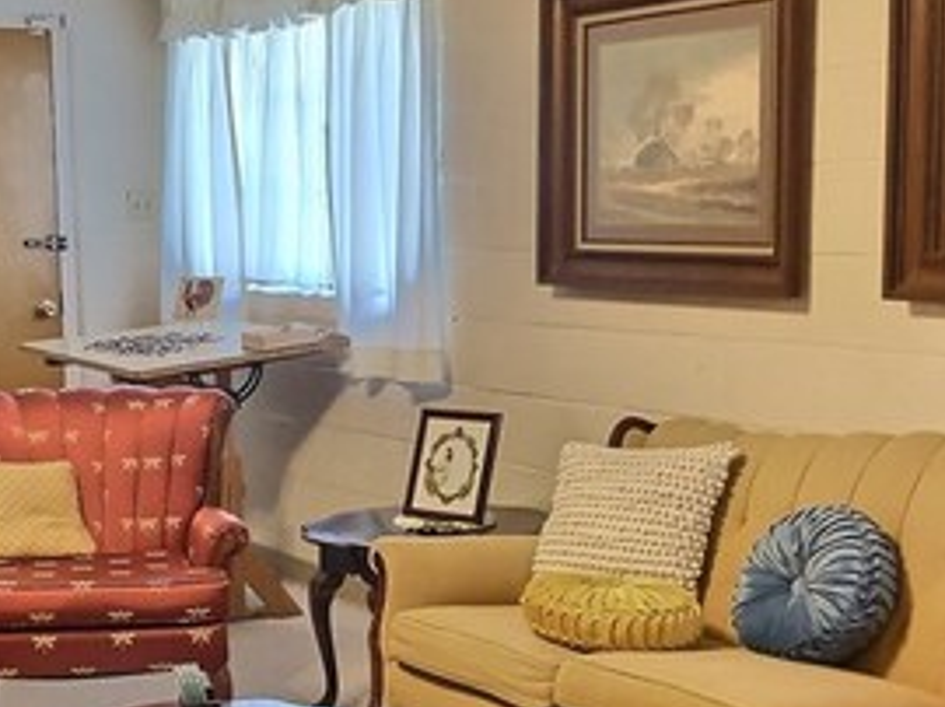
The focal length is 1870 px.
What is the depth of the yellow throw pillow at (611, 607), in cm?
379.3
